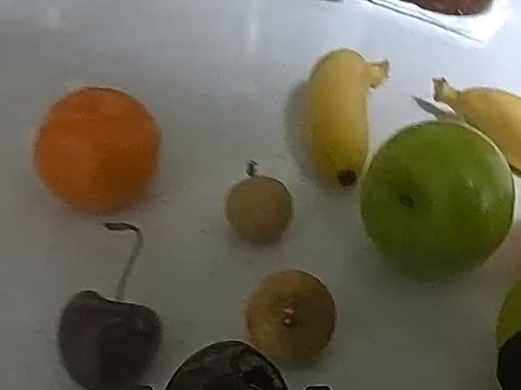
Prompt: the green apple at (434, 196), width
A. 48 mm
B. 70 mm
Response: A

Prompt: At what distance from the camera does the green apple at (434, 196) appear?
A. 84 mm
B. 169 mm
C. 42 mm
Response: B

